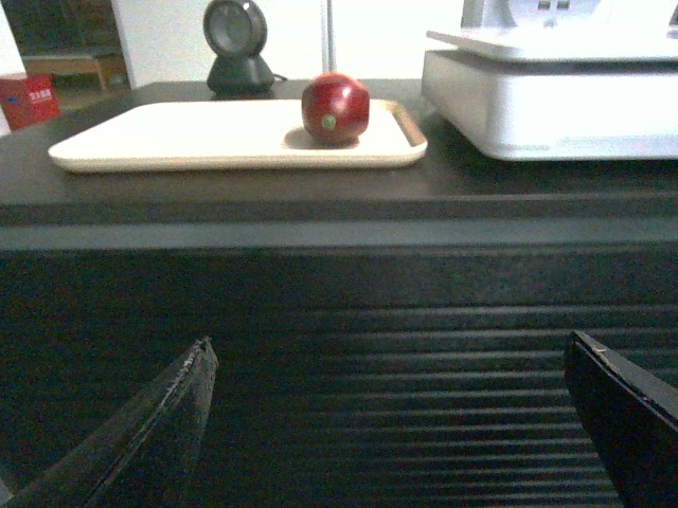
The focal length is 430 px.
Query: pointing at the scale located at (551, 101): required horizontal and vertical move
Result: Right: 124 millimeters, up: 20 millimeters
Query: gripper has to go right for the mango located at (336, 109)? Answer yes or no.
Result: No
Query: Along the approach direction, how far is the mango located at (336, 109) past the fingertips?
Result: 292 millimeters
Query: Would a 400 millimeters advance of the TCP along its approach vector fall short of the scale located at (551, 101)? Answer yes or no.
Result: No
